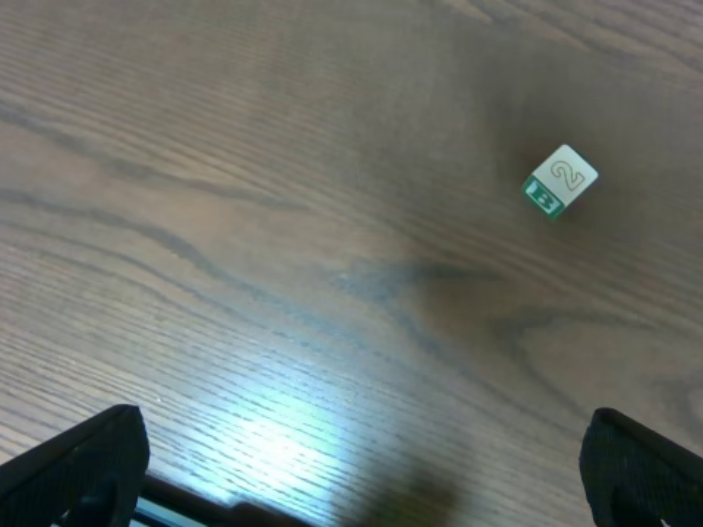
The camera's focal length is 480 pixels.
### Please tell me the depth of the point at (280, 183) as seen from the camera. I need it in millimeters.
The depth is 339 mm.

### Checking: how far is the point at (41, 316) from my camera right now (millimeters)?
335 mm, roughly.

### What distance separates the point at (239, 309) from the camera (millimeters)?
It's about 325 mm away.

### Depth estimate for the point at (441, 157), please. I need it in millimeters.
About 333 mm.

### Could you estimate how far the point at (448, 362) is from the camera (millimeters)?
308 mm.

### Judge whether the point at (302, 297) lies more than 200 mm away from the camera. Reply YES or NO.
YES

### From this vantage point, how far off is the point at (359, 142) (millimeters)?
Estimated at 340 mm.

